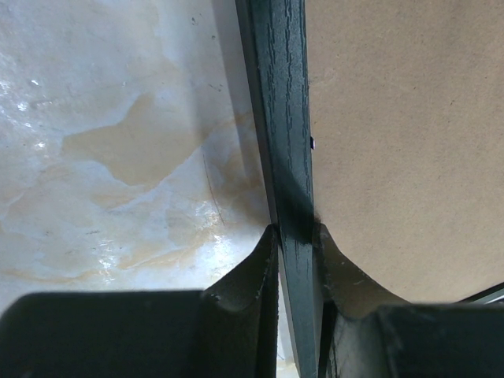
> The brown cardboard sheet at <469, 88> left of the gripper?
No.
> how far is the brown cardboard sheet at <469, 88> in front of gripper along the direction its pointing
1.3 in.
